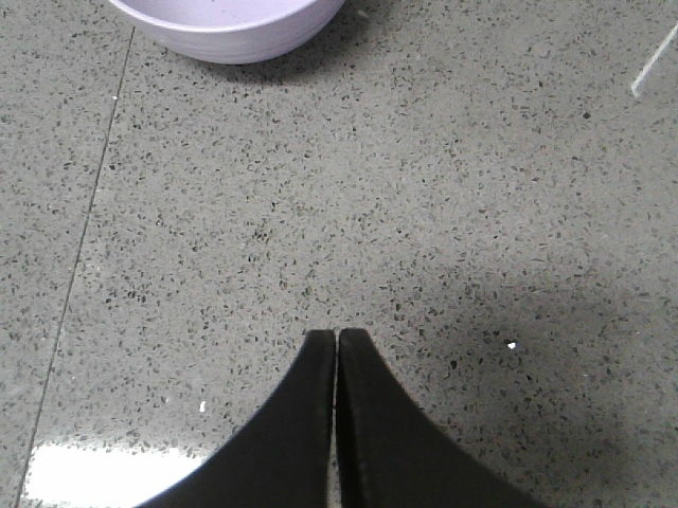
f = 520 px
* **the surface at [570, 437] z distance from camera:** 213 mm
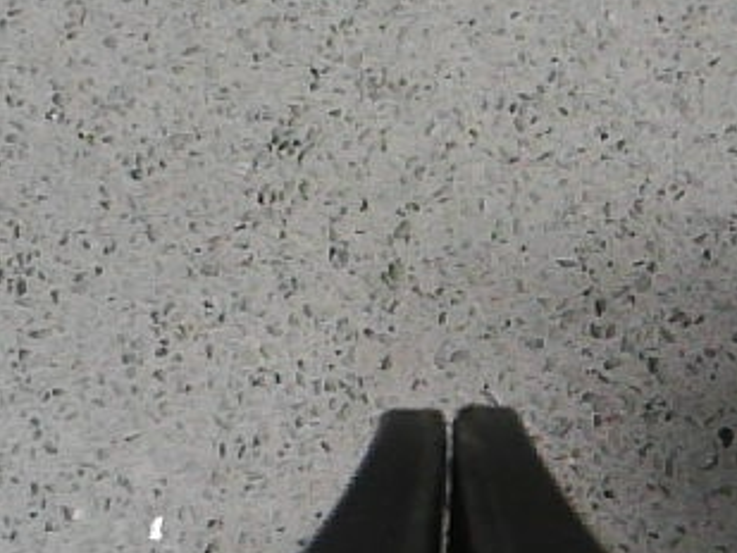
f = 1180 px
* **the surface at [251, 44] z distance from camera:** 248 mm
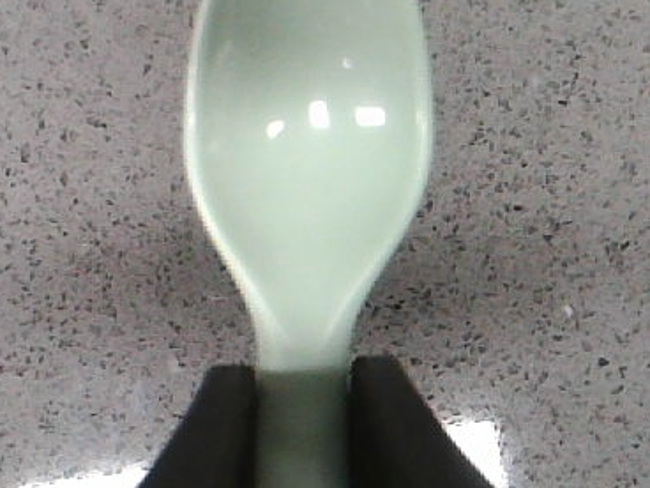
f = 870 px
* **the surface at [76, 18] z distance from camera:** 264 mm
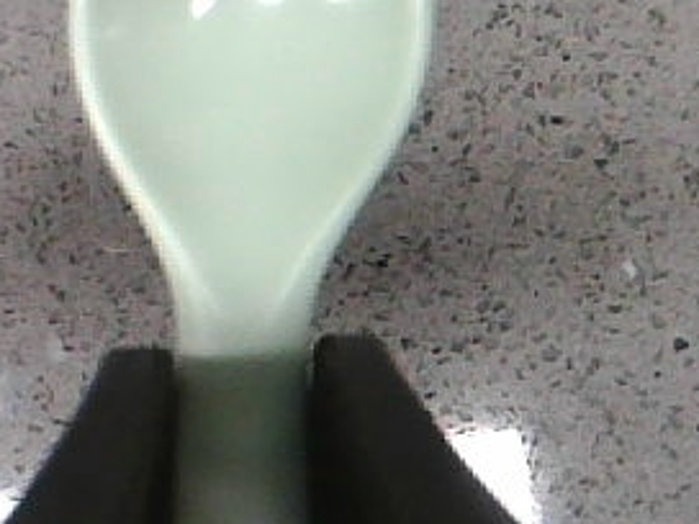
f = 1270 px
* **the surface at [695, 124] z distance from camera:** 271 mm
